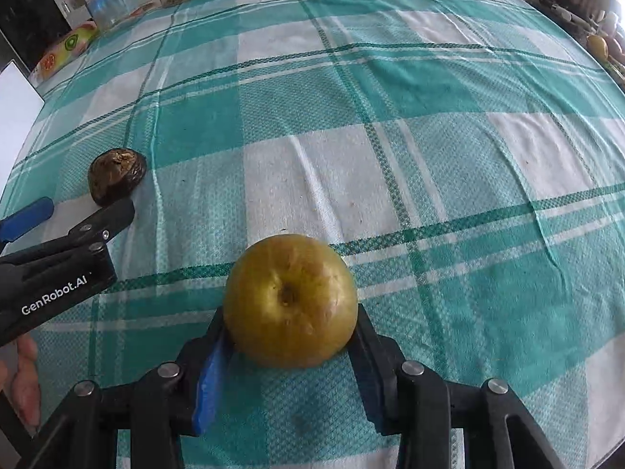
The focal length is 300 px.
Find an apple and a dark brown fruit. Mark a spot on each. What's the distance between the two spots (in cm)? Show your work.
Apple: pixel (290, 304), depth: about 9.0 cm
Dark brown fruit: pixel (114, 174), depth: about 15.7 cm
Gap in the image plane: about 12.3 cm
Depth gap = 15.7 - 9.0 = 6.7 cm
Distance = sqrt(gap in the image plane^2 + depth gap^2) = sqrt(12.3^2 + 6.7^2) = 14.0 cm
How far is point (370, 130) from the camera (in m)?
0.167
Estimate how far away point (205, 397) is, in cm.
6.9
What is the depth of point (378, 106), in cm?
17.6
